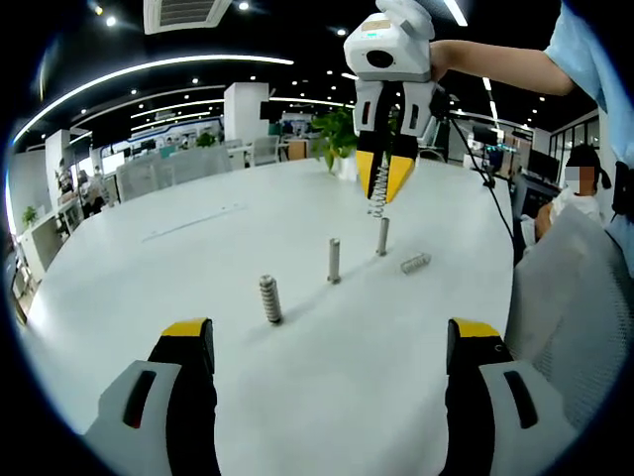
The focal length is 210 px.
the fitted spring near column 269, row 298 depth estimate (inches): 7
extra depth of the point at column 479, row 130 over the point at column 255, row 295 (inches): 131
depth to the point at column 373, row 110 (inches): 7
